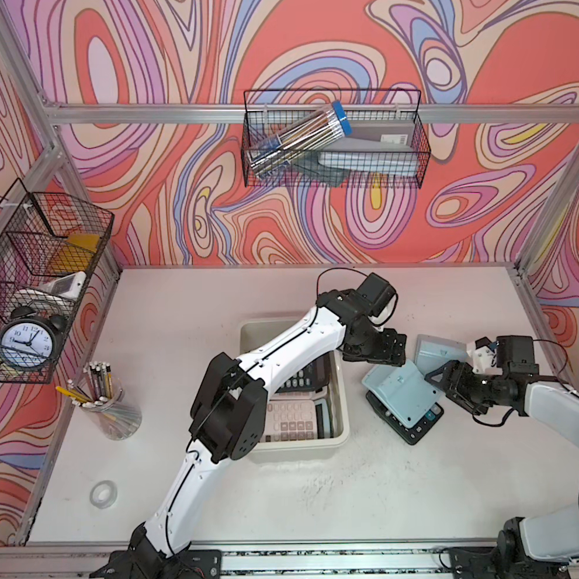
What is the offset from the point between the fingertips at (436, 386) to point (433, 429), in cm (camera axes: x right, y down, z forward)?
-0.9, 9.0, -0.7
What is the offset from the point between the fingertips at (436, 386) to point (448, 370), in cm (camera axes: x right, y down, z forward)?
-0.1, -4.7, -7.8
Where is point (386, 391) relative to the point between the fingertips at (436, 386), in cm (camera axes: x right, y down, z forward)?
-11.3, 0.5, -2.4
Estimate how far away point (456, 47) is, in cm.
84.5
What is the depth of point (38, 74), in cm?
85.7
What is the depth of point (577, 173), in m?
1.014
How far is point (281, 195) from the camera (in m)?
1.098
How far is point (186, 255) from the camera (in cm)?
123.4
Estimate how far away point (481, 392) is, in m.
0.804
